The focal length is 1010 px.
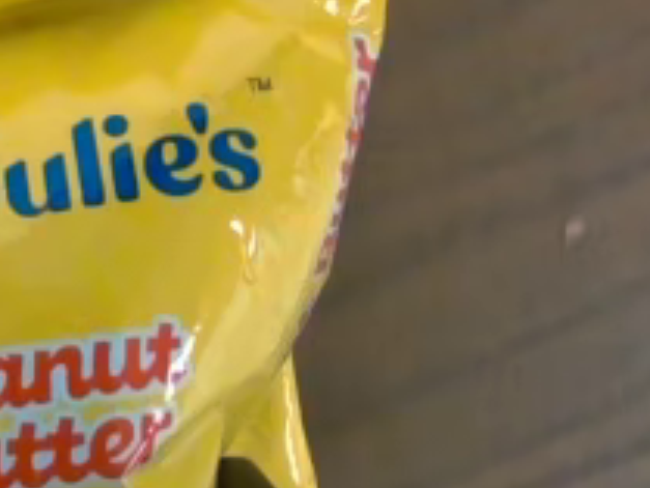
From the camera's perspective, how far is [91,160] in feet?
0.240

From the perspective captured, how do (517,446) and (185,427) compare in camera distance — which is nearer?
(185,427)

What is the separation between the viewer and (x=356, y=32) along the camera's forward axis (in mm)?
85

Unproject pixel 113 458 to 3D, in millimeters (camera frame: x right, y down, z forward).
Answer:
(-15, 16, 72)

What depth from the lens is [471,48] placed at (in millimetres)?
116

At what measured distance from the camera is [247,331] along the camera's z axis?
7.8 centimetres

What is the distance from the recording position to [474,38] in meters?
0.116

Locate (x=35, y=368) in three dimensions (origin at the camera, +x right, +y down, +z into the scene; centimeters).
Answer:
(-2.0, 0.9, 7.0)

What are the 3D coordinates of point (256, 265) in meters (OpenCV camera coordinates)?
(-0.005, 0.002, 0.078)

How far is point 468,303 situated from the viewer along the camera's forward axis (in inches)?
4.61

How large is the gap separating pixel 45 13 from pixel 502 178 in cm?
5.6

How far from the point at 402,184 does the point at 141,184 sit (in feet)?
0.148

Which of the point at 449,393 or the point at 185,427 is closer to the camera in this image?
the point at 185,427

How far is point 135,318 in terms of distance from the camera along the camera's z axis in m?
0.072

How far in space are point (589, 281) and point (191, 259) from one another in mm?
60

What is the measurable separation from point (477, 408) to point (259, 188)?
5.0 cm

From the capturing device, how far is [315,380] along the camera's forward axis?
0.111 m

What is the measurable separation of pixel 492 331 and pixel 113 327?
2.23 inches

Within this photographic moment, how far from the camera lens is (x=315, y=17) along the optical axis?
84 mm

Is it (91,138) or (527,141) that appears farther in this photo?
(527,141)
